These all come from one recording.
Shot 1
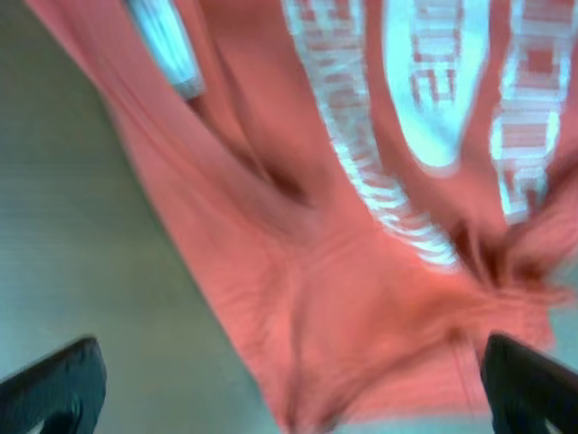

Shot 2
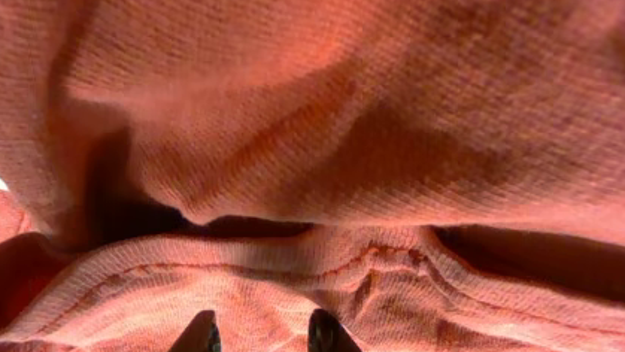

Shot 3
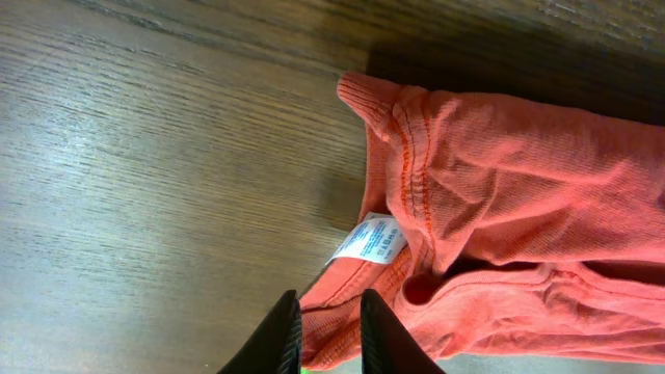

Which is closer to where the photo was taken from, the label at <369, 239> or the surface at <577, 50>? The surface at <577, 50>.
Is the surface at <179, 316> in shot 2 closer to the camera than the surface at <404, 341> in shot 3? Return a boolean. False
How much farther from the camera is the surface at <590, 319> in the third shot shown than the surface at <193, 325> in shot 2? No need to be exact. 8 centimeters.
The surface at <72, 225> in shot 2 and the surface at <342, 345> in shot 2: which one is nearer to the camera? The surface at <342, 345> in shot 2.
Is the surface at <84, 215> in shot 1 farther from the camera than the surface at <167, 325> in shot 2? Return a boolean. True
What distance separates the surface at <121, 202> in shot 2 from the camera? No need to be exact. ~10 centimeters.
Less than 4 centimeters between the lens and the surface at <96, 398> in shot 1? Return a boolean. False
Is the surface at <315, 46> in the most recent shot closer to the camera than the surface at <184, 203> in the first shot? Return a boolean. True
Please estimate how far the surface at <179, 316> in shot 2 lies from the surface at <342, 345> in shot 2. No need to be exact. ~7 centimeters.
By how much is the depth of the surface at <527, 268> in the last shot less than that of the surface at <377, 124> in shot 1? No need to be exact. 7 centimeters.
